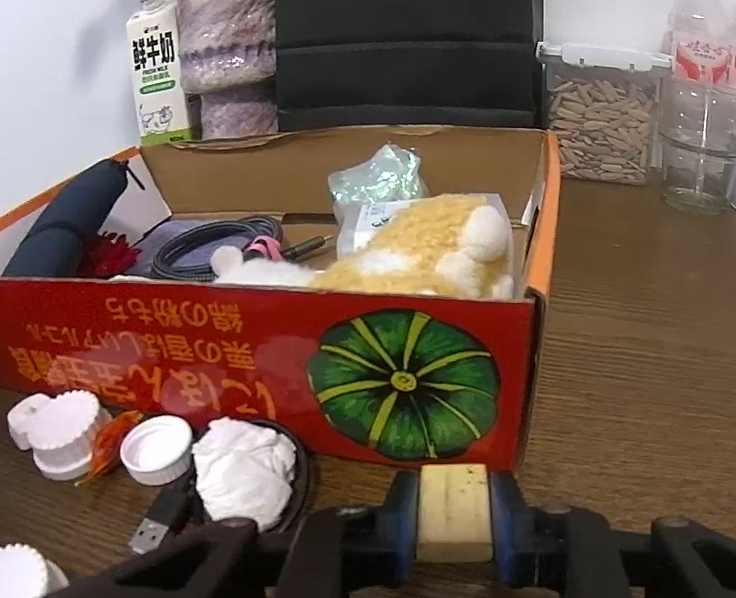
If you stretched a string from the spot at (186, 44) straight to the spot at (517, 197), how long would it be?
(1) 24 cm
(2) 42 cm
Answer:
(2) 42 cm
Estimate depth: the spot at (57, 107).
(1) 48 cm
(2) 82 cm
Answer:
(2) 82 cm
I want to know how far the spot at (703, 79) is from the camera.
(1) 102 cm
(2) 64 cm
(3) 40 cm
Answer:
(3) 40 cm
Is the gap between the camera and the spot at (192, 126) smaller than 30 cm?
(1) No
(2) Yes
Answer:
(1) No
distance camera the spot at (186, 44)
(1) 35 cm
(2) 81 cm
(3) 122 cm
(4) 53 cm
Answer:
(4) 53 cm
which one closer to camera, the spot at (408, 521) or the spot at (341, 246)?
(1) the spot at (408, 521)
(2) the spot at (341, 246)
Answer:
(1) the spot at (408, 521)
